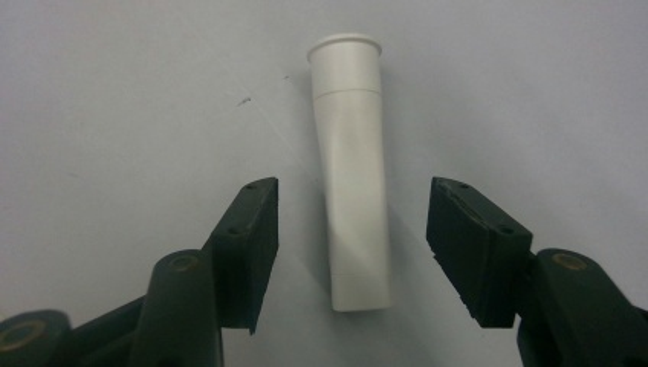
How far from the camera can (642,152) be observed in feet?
0.433

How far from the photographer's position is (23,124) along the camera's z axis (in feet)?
0.424

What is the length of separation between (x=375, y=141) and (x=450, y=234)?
42 mm

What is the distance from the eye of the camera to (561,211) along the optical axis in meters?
0.131

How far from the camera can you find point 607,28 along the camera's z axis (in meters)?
0.135

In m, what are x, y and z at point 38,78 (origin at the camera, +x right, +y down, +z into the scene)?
(-0.112, -0.041, 0.130)

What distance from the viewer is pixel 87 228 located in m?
0.127

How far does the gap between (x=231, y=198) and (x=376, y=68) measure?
0.072m

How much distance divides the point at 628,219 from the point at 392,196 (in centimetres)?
9.4

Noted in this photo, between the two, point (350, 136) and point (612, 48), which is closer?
point (350, 136)

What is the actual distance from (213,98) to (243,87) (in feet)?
0.042

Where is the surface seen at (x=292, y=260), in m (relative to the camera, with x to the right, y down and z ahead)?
(-0.012, 0.030, 0.128)

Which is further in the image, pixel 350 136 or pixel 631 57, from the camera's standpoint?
pixel 631 57

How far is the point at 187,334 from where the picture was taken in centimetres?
5.0

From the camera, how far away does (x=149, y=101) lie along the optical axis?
0.131 meters

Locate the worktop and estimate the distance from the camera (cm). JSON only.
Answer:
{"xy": [115, 98], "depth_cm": 13.0}

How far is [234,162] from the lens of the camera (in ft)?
0.424

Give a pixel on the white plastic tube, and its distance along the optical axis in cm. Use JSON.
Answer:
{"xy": [350, 167], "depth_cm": 11.3}
